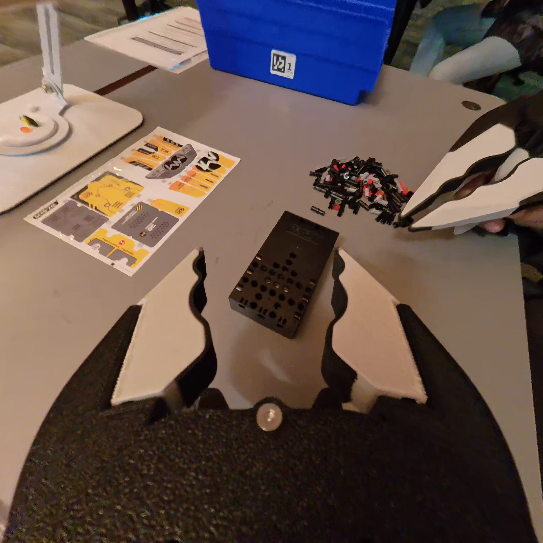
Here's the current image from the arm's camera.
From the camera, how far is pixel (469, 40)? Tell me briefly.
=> About 135.5cm.
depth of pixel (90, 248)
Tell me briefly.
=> That's 21.0cm.
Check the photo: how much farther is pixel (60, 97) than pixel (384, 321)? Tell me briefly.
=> Approximately 21.8cm.
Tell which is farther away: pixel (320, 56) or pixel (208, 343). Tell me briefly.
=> pixel (320, 56)
